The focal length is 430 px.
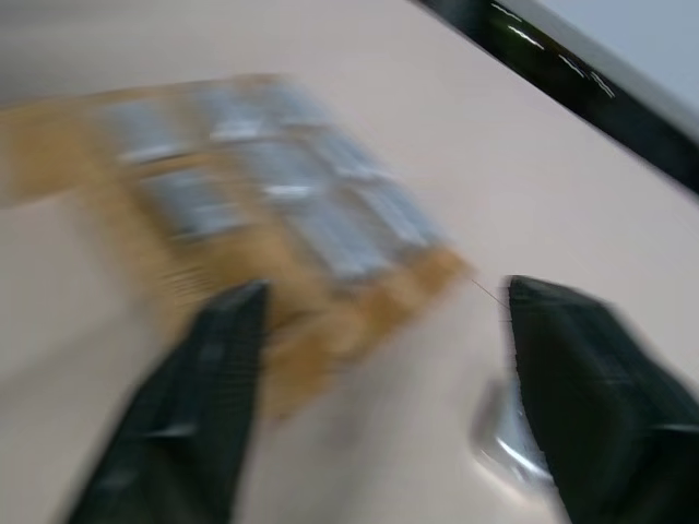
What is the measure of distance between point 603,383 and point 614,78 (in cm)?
72.6

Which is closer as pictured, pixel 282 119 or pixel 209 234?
pixel 209 234

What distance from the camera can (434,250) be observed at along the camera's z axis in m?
0.242

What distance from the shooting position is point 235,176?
0.217 m

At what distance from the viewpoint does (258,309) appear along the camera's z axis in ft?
0.302

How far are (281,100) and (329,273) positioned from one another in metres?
0.126

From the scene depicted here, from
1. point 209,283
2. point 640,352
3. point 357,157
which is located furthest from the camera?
point 357,157

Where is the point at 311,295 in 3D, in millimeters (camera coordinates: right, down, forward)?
(-14, 16, 197)

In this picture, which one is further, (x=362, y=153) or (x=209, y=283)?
(x=362, y=153)

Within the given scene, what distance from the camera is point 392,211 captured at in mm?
244

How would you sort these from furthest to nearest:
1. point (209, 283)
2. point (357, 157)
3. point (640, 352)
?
point (357, 157) > point (209, 283) > point (640, 352)

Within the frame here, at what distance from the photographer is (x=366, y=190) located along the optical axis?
247mm

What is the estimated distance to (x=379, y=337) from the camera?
0.224 meters

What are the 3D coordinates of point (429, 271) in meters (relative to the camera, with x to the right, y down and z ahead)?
(0.048, 0.007, 0.241)

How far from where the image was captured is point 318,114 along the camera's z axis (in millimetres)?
269

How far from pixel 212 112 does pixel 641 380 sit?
22.9 cm

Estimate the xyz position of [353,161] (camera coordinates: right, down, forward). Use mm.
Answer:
(6, -58, 257)

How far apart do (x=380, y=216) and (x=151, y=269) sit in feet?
0.398

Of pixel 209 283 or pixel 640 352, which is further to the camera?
pixel 209 283

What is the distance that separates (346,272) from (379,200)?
0.193 feet

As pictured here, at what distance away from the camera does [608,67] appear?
2.054 ft

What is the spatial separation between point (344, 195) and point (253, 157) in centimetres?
5.3

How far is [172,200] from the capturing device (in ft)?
0.620
